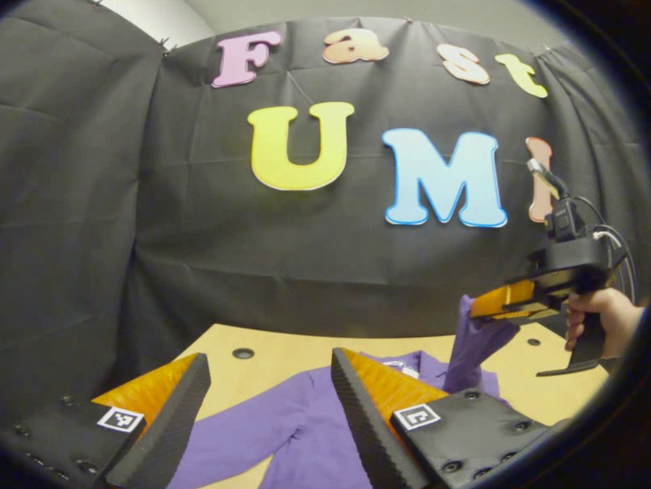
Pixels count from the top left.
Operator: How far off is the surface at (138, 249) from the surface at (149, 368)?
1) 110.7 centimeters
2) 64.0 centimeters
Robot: 2)
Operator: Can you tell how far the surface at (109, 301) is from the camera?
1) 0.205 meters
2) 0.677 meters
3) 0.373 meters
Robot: 2)
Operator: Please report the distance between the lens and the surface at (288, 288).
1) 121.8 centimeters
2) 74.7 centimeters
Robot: 2)
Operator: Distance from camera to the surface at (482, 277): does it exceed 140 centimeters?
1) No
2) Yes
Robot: 1)
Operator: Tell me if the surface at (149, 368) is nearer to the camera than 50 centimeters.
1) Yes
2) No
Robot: 2)
